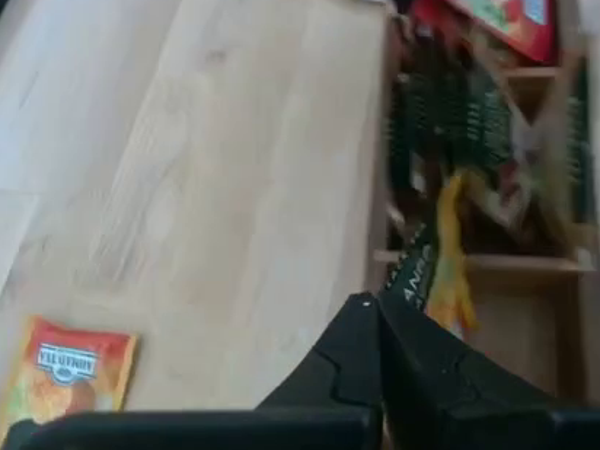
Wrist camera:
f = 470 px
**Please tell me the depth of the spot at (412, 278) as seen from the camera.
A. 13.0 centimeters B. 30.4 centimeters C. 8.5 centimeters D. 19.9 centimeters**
A

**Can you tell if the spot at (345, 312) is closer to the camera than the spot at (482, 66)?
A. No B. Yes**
B

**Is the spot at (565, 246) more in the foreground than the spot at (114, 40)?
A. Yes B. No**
A

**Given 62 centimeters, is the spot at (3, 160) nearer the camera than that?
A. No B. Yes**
B

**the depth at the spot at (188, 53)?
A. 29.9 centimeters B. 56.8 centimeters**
A

